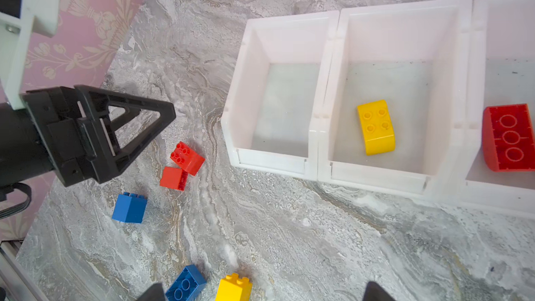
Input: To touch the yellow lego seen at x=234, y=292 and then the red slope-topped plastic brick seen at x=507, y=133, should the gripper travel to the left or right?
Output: right
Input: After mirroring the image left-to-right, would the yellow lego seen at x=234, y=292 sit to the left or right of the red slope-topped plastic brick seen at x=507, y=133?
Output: right
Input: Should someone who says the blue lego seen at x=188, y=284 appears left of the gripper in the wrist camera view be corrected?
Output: no
